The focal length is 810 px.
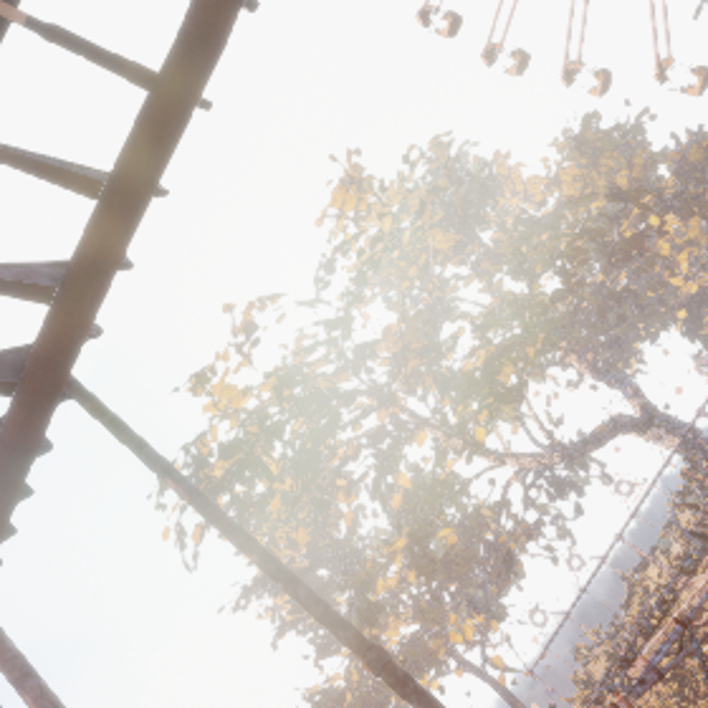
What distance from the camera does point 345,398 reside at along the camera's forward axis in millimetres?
41801

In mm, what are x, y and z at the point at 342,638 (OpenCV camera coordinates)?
(-124, 2097, 6350)

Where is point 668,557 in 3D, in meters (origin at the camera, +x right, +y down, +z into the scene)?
(15.27, 9.74, 42.59)

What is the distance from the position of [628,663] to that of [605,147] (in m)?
70.1

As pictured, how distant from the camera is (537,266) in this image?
42.2 metres

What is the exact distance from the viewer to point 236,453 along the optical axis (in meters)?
40.1

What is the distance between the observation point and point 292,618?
229 ft

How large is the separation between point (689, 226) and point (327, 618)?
7429 cm

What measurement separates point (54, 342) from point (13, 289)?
21.0 inches

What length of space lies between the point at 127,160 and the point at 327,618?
377 cm

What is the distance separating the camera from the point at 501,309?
49207mm

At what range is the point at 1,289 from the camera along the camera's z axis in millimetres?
5770

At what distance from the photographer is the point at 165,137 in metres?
5.70

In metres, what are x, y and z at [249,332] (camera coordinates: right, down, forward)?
(-5.27, -1.22, 39.07)

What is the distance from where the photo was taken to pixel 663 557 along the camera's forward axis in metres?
43.2

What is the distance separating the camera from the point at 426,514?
69121mm
